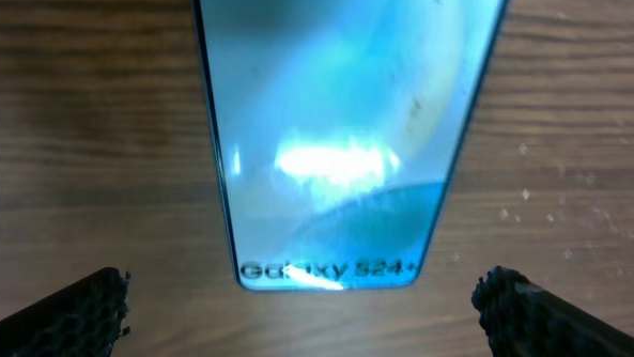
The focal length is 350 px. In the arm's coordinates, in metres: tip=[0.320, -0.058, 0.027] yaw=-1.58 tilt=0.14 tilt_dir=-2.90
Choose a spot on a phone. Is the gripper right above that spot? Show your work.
Phone: pixel (345, 52)
Spot straight below the gripper: (287, 214)
Error right in the picture ≈ 0.014 m
Error up in the picture ≈ 0.056 m
Picture right, in the arm's axes = (cos(yaw), sin(yaw)) = (cos(-1.58), sin(-1.58)) = (-0.009, -1.000)
Picture up, in the arm's axes = (-sin(yaw), cos(yaw)) = (1.000, -0.009)
Move = error right * picture right + error up * picture up = 0.014 * (-0.009, -1.000) + 0.056 * (1.000, -0.009) = (0.056, -0.015) m
New position = tip + move = (0.320, -0.058) + (0.056, -0.015) = (0.376, -0.073) m
Distance to move = sqrt(0.056^2 + (-0.015)^2) = 0.058 m
Lined up (within 0.02 m)? 0.058 >= 0.02, so no
